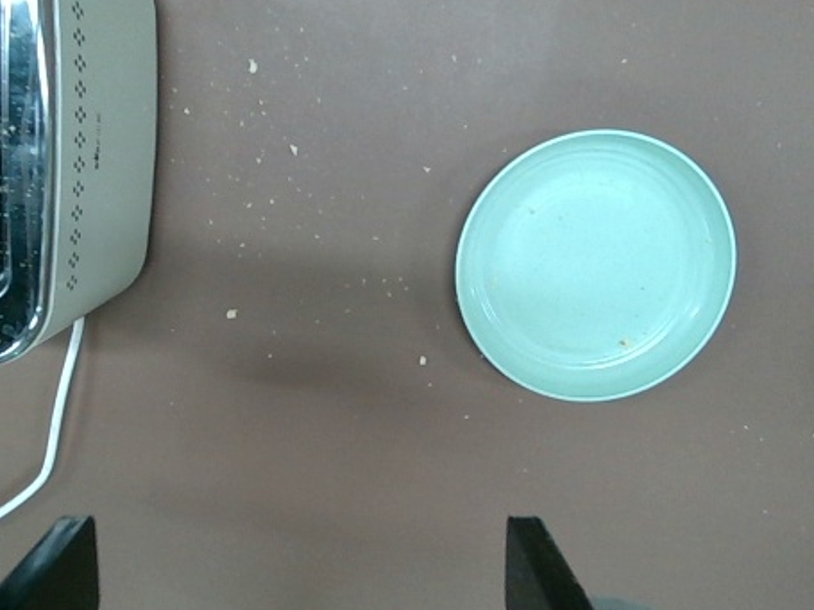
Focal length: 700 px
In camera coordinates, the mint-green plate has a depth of 50.9 cm.
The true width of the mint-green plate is 19.7 cm.
